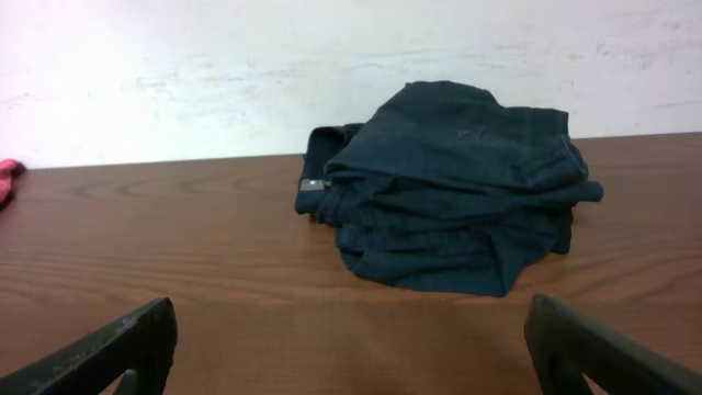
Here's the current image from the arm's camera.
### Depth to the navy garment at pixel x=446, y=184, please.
~0.340 meters

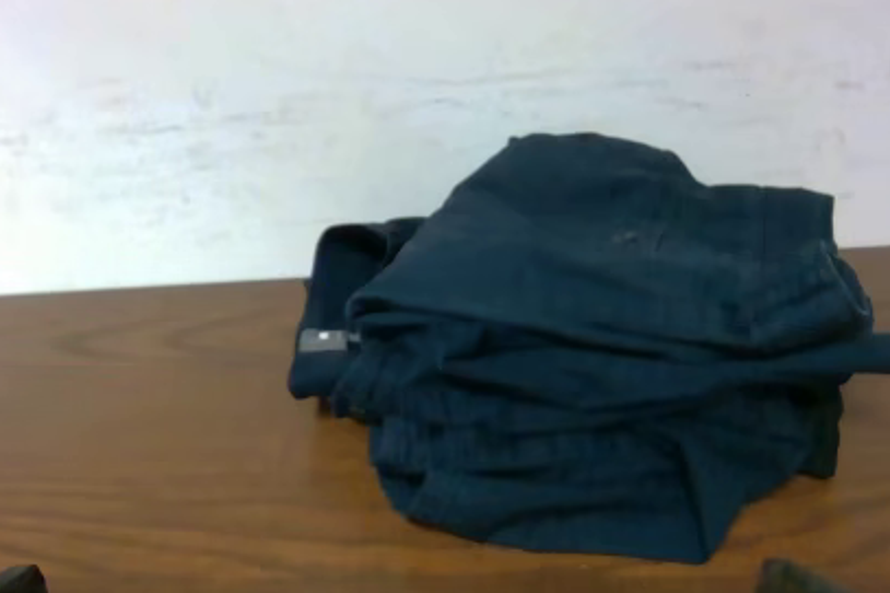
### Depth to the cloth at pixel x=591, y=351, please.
~0.348 meters

